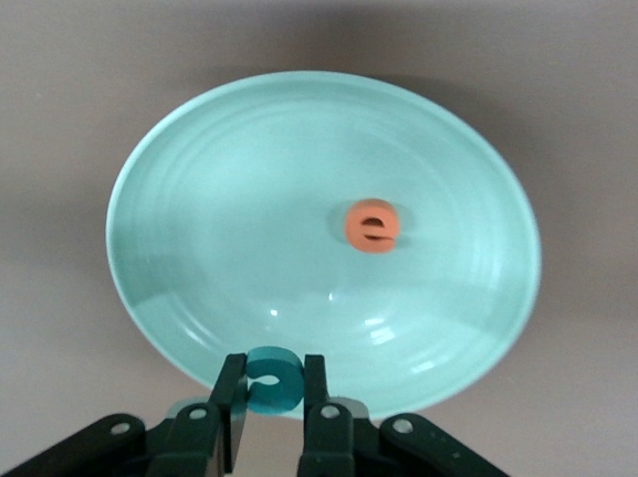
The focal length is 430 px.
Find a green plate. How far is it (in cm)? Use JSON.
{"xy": [231, 223], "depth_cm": 21.4}
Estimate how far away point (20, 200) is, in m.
0.228
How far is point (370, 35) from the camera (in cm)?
16.8
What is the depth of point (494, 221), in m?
0.186
